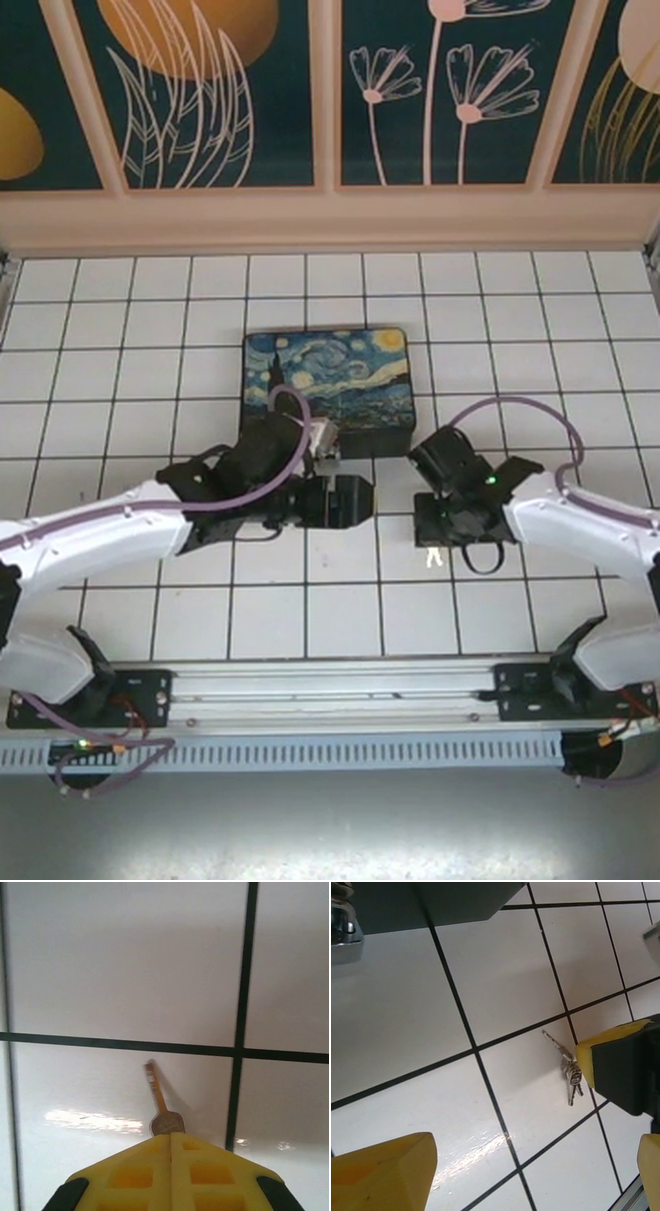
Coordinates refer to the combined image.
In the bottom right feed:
**Am I to the right of the padlock at pixel <332, 930>, meaning I should slide left? True or false?**
True.

**How far forward is the padlock at pixel <332, 930>, measured from the fingertips along where the gripper points (inches)?**
2.6

**vertical gripper-frame offset to the padlock at pixel <332, 930> (inches)? Positive means up.**
2.6

